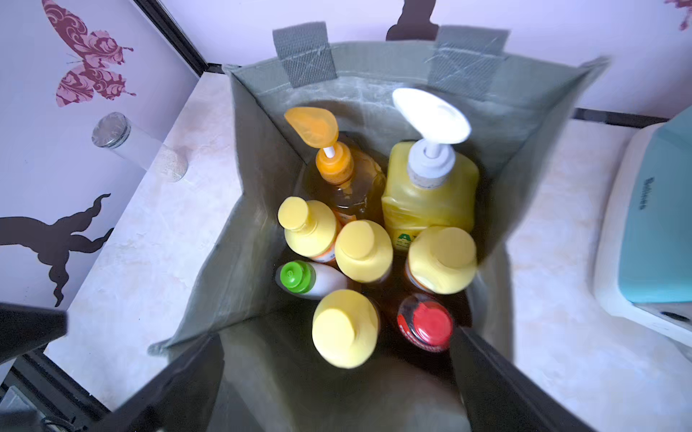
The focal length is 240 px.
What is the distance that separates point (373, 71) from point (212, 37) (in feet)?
2.017

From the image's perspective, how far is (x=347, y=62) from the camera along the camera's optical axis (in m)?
0.179

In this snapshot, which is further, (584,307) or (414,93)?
(584,307)

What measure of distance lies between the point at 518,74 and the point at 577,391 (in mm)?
389

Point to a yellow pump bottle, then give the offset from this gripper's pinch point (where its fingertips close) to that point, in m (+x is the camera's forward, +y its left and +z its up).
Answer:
(430, 194), offset (0.108, -0.078, 0.061)

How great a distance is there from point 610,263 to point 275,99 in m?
0.454

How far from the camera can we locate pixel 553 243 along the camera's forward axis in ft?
1.188

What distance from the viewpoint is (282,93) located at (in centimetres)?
21.0

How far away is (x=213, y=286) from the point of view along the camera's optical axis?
18.1 cm

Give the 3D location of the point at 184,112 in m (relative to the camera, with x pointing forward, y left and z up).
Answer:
(0.631, 0.397, 0.231)

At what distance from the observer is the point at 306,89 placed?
206 millimetres

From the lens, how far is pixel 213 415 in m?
0.149

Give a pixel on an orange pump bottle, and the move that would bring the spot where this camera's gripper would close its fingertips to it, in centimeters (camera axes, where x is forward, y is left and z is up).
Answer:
(333, 169), offset (13.5, 0.4, 8.5)

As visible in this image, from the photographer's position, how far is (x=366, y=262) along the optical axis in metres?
0.205

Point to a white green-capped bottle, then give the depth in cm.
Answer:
(300, 279), 22.6 cm

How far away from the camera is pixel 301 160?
0.292 meters

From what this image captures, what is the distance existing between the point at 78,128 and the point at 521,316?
2.864 feet

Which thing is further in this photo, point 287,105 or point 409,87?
point 287,105

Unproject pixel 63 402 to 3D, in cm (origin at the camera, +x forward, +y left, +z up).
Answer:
(44.6, 50.4, -33.6)

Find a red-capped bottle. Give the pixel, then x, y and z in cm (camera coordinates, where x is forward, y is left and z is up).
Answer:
[425, 325], at (19.1, -7.0, -8.7)

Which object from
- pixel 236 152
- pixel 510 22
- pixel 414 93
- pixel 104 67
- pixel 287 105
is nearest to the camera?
pixel 414 93

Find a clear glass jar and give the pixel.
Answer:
(112, 131)
